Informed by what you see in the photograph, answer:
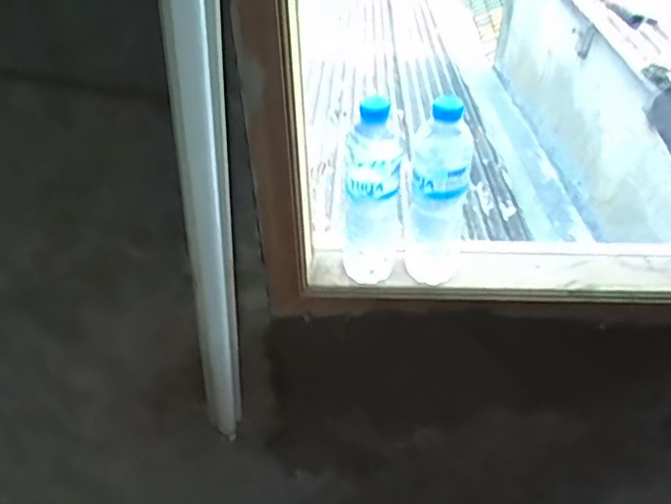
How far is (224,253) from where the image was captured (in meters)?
0.62

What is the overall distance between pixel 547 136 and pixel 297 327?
1.80 meters

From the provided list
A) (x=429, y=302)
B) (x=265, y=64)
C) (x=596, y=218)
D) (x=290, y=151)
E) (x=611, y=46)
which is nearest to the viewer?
(x=265, y=64)

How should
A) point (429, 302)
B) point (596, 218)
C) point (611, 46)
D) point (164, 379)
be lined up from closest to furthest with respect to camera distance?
point (429, 302), point (164, 379), point (611, 46), point (596, 218)

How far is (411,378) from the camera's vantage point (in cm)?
82.3

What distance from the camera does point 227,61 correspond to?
1.714ft

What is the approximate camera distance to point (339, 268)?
0.74 m

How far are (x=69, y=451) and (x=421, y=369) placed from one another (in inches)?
26.83

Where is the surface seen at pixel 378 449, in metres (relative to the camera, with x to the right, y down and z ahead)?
(0.072, 0.328, 0.976)

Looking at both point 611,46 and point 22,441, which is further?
point 611,46

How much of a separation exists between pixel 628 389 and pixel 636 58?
106.3 cm

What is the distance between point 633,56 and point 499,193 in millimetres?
806

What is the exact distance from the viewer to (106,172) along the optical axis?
1.979 feet

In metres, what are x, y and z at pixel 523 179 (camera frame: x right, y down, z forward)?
(0.725, -0.279, 2.272)

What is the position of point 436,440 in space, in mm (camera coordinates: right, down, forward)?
(162, 302, 943)

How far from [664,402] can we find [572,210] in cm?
127.0

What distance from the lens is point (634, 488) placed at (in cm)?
101.5

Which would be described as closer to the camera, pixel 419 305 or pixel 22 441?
pixel 419 305

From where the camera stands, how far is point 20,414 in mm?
941

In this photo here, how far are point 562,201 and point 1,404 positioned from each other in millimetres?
1817

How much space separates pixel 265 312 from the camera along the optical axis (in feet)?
2.43

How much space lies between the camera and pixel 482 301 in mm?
708

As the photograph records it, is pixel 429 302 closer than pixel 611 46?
Yes
